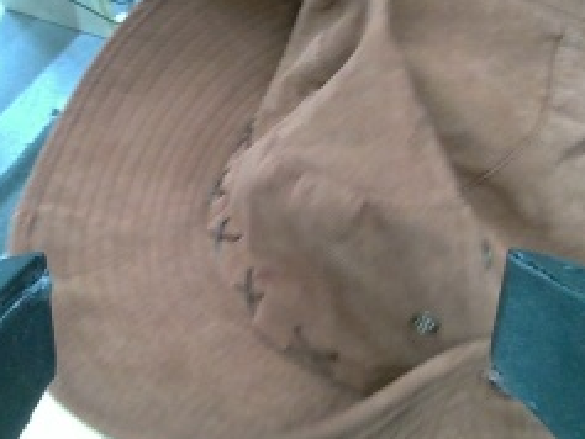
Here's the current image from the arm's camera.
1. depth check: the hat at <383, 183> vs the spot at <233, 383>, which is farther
The spot at <233, 383>.
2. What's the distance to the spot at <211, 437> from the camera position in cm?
~19.4cm.
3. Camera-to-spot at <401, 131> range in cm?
~15.9cm.
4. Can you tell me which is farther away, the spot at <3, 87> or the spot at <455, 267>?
The spot at <3, 87>.
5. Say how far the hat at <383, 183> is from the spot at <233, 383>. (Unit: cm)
~10.4cm.
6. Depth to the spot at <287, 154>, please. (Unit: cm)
~17.1cm.
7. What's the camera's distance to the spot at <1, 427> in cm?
~7.2cm.
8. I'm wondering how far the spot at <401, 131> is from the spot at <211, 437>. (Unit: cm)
~12.7cm.
